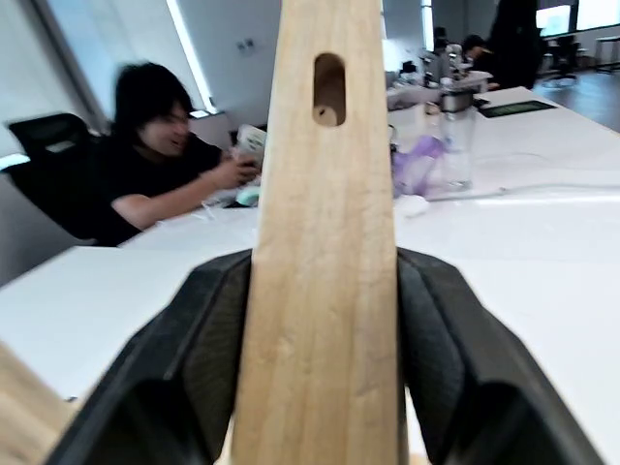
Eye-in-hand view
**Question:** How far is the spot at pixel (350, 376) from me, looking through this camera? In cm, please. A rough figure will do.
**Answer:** ~7cm

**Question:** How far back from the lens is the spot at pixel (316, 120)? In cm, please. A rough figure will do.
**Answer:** ~10cm

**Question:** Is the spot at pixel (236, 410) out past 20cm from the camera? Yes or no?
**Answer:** no

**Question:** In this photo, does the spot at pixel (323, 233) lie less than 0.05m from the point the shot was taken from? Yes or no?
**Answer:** no

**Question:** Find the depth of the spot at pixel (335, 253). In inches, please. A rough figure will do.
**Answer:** ~3in

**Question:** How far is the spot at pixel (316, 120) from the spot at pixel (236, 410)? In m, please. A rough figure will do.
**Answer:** ~0.09m

